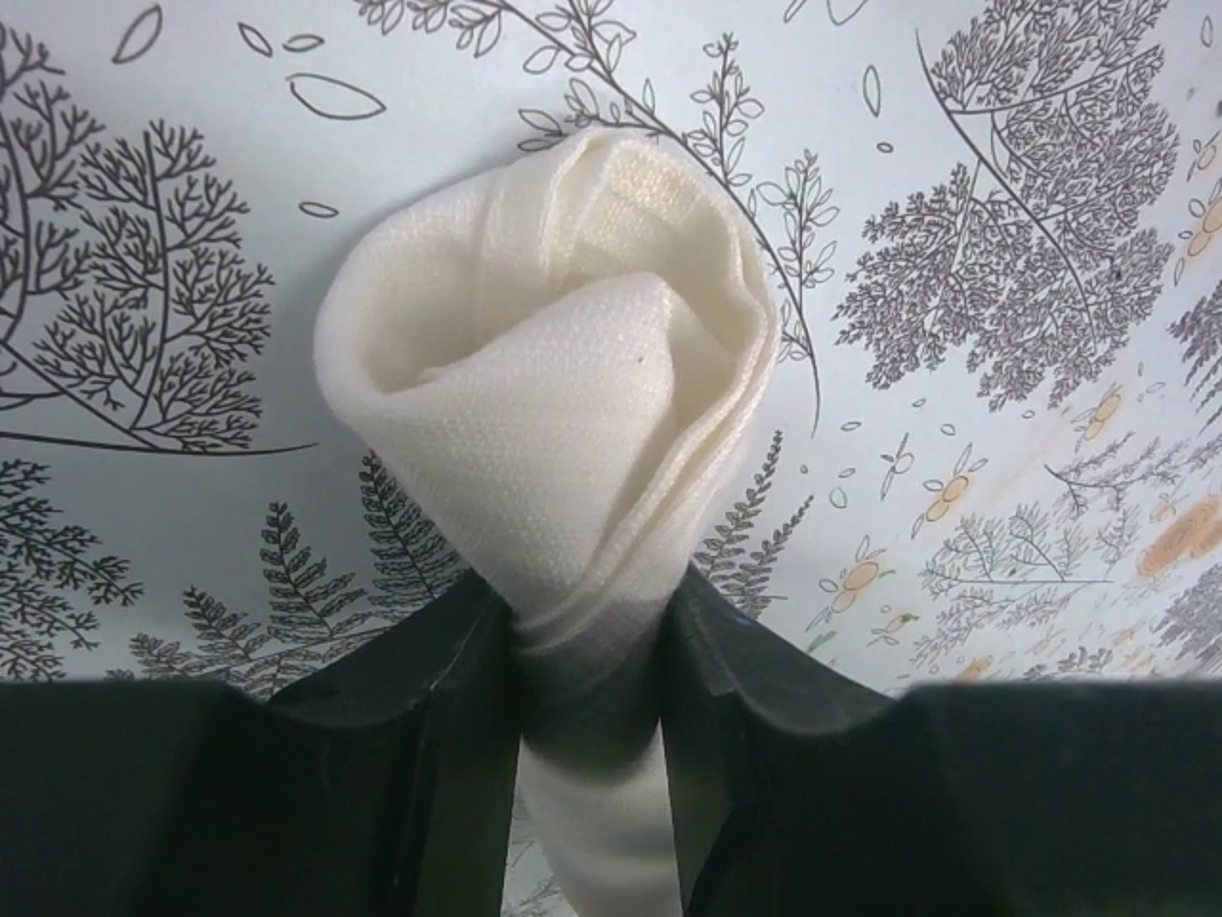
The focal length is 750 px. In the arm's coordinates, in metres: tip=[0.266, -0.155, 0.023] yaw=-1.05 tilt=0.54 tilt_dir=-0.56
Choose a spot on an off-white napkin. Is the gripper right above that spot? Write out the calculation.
Off-white napkin: at (545, 342)
Going straight down, the gripper lands at: (571, 532)
Error right in the picture ≈ -0.015 m
Error up in the picture ≈ 0.058 m
Picture right, in the arm's axes = (cos(yaw), sin(yaw)) = (cos(-1.05), sin(-1.05)) = (0.498, -0.867)
Picture up, in the arm's axes = (-sin(yaw), cos(yaw)) = (0.867, 0.498)
Move = error right · picture right + error up · picture up = -0.015 · (0.498, -0.867) + 0.058 · (0.867, 0.498) = (0.043, 0.042) m
Target = tip + move = (0.266, -0.155) + (0.043, 0.042) = (0.309, -0.113) m
Length of the move = √(0.043² + 0.042²) = 0.060 m
Lined up (within 0.02 m)? 0.060 ≥ 0.02, so no
